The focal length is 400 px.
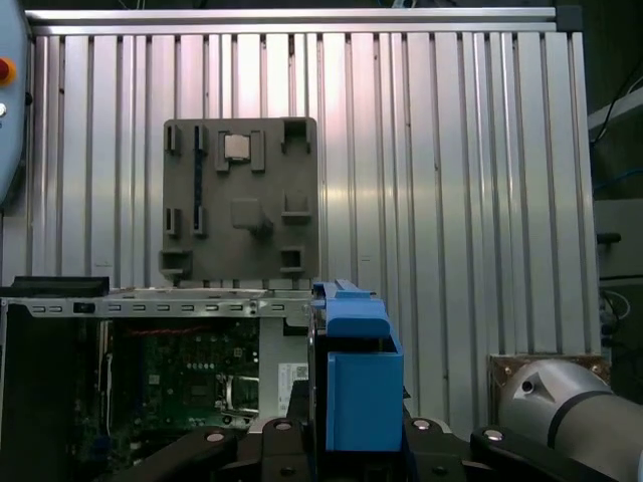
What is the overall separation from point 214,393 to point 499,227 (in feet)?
1.450

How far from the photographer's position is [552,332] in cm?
54.2

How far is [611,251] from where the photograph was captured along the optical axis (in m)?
0.999

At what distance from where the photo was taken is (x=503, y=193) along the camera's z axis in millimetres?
552

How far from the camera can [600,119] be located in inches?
50.59

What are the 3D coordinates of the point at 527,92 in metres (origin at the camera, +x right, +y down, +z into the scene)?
(0.297, -0.218, 0.562)

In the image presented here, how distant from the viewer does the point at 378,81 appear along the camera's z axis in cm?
55.9

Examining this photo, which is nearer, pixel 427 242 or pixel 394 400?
pixel 394 400

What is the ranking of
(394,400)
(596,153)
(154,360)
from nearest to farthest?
(394,400) → (154,360) → (596,153)

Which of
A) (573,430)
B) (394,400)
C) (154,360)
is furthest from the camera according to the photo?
(154,360)

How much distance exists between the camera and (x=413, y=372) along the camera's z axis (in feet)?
1.758

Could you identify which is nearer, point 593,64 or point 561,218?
point 561,218

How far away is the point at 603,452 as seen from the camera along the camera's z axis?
372 mm

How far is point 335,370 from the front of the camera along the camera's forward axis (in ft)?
0.354

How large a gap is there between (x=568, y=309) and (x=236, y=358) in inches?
17.88

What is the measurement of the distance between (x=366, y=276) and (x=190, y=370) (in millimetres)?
260

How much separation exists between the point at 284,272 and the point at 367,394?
16.92 inches

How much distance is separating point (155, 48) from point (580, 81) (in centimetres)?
60.6

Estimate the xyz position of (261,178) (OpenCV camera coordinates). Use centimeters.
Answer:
(-7.7, -9.1, 53.8)

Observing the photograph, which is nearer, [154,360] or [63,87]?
[154,360]

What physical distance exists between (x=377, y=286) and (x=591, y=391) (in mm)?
271

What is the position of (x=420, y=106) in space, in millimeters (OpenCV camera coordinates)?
(142, -195, 558)

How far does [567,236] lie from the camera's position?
550 mm
